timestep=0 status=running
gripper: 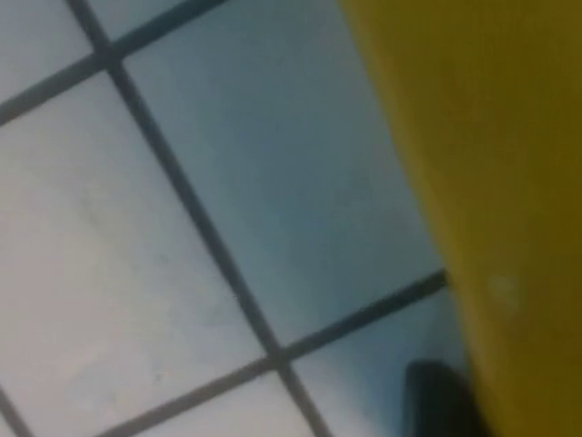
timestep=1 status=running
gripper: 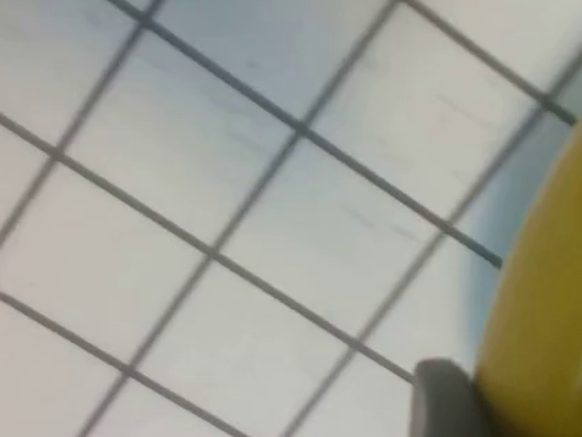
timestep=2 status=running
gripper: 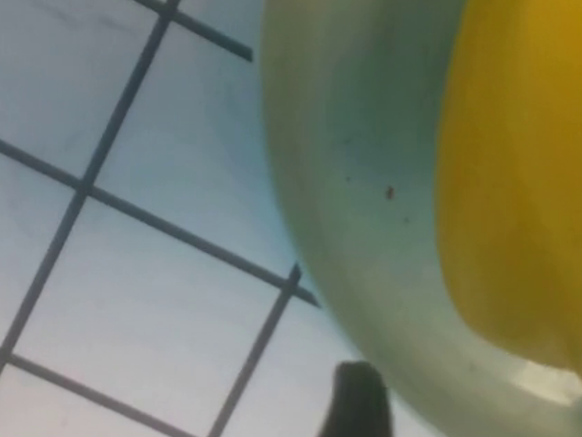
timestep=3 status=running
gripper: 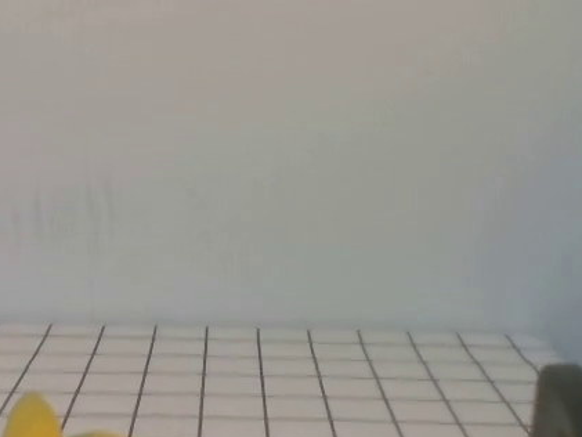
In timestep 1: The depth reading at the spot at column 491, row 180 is 23 cm.
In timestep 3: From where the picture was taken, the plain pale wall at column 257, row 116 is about 75 cm away.
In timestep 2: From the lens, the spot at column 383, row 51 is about 18 cm away.
